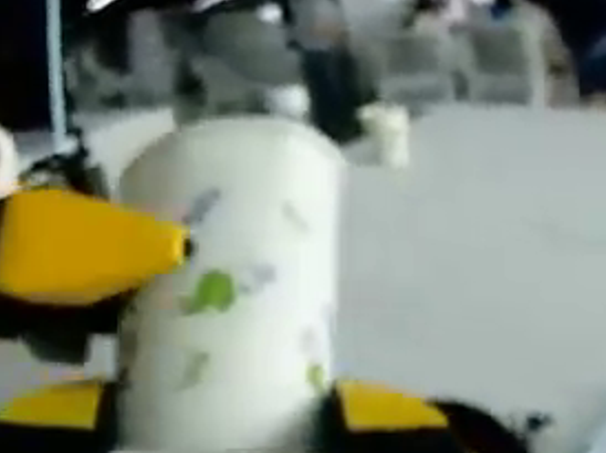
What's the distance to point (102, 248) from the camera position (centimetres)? 10 cm.
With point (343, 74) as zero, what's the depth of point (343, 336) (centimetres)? -321 cm.
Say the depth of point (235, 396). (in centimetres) 9 cm.
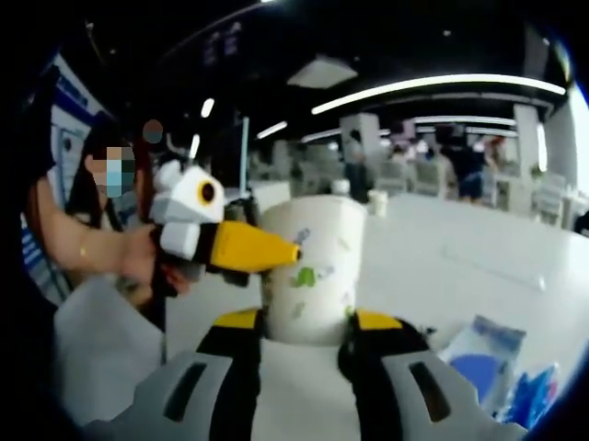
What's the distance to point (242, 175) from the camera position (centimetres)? 55 cm.
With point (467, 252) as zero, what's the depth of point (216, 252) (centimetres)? -25 cm.
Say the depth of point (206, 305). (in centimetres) 32 cm.
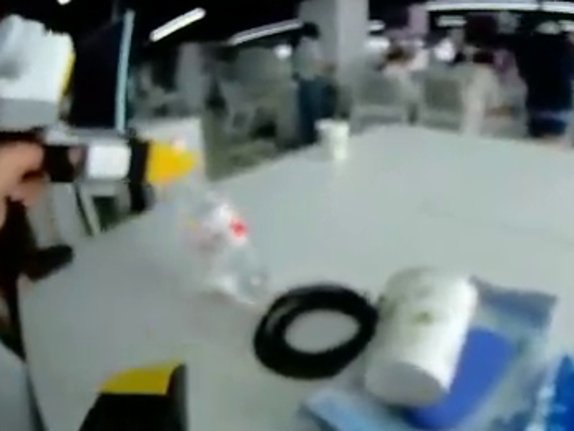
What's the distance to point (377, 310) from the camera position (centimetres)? 30 cm.
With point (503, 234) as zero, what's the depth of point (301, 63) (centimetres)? 307 cm.
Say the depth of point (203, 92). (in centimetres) 562 cm.
